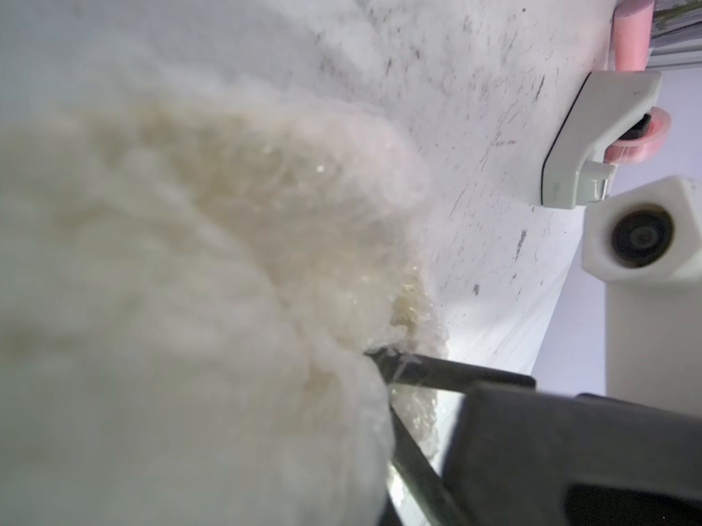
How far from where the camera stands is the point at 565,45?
7.90 inches

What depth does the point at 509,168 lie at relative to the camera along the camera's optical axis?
190mm

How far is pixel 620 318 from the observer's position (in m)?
0.113

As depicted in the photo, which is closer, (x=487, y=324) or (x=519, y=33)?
(x=519, y=33)

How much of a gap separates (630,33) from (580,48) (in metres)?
0.084

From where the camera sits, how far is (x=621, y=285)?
0.113 meters

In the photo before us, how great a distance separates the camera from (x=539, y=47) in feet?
0.565

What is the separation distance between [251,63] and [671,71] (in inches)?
27.73

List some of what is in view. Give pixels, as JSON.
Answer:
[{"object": "cream plate", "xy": [223, 182]}]

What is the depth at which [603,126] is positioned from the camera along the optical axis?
22.6 cm

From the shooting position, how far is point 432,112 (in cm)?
11.9

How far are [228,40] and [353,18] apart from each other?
1.53 inches

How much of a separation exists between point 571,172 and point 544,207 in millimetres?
40

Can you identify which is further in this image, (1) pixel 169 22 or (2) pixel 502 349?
(2) pixel 502 349

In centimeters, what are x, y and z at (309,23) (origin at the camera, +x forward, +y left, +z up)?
(7.4, 1.1, 5.7)

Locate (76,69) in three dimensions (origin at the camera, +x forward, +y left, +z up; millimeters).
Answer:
(49, 47, 31)

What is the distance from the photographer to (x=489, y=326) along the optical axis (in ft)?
0.821

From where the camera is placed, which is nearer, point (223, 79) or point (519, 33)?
point (223, 79)
